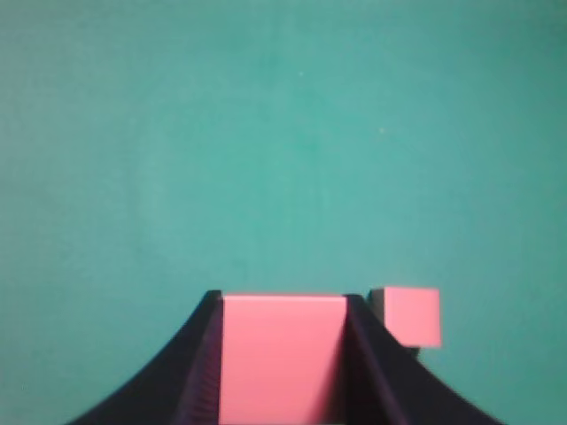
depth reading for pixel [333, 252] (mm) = 278
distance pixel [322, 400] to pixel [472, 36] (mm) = 295
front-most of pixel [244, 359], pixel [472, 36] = pixel [244, 359]
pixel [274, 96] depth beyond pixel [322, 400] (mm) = 203
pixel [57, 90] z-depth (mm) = 304
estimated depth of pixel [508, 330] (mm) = 270
